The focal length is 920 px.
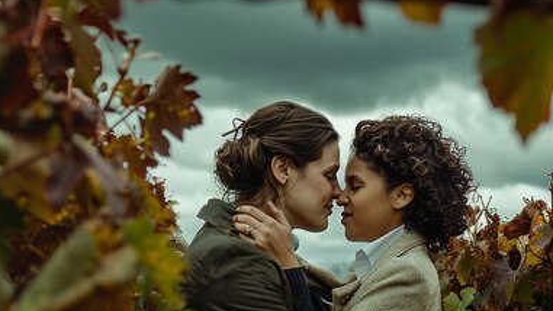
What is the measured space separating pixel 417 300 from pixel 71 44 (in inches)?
81.6

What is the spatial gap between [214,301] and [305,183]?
873 millimetres

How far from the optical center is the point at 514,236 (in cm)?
463

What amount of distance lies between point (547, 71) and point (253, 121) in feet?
8.94

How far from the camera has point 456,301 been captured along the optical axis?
475 cm

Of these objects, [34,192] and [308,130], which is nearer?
[34,192]

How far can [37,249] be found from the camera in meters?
1.47

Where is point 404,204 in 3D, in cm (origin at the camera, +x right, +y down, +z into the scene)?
(56, 21, 395)

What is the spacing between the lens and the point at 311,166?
3.57 meters

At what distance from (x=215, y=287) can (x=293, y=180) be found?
0.83 meters

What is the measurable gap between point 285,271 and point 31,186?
203 cm

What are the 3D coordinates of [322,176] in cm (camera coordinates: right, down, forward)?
(18, 8, 360)

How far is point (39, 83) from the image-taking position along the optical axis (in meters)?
1.51

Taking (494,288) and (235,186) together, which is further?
(494,288)

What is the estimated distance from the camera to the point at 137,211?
55.3 inches

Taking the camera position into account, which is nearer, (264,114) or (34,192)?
(34,192)

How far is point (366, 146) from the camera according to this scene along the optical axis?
13.3 ft

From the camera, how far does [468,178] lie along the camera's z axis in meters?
4.31

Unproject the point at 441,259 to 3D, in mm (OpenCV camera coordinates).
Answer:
(1152, 722, 6301)

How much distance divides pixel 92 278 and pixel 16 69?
13.8 inches

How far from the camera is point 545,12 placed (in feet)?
3.02

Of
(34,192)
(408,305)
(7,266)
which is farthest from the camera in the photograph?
(408,305)

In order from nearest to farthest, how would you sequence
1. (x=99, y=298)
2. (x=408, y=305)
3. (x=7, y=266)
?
(x=99, y=298)
(x=7, y=266)
(x=408, y=305)
